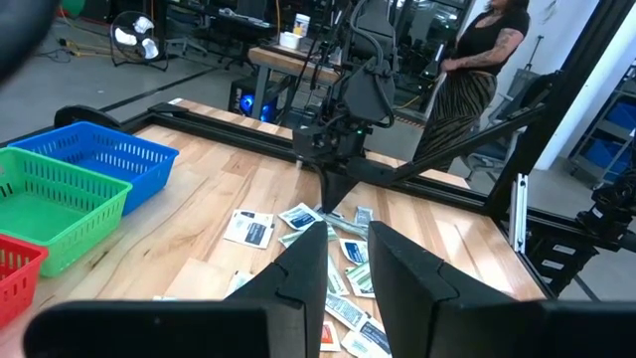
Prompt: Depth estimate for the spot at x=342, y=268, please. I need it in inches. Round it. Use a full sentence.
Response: The picture puts the spot at x=342, y=268 at a depth of 16 inches.

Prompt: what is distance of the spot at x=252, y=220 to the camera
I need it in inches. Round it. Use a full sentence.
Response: Relative to the camera, the spot at x=252, y=220 sits at a depth of 18 inches.

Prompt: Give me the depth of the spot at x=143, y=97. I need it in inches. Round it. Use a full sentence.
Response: The range from the camera to the spot at x=143, y=97 is 117 inches.

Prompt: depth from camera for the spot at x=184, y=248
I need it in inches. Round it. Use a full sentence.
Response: The camera is separated from the spot at x=184, y=248 by 15 inches.

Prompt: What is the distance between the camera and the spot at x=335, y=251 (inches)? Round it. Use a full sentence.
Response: The picture puts the spot at x=335, y=251 at a depth of 17 inches.

